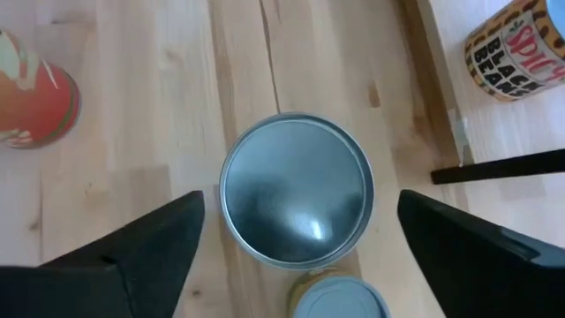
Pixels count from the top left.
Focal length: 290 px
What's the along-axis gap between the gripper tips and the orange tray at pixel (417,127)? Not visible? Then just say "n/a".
n/a
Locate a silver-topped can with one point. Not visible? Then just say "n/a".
(296,187)
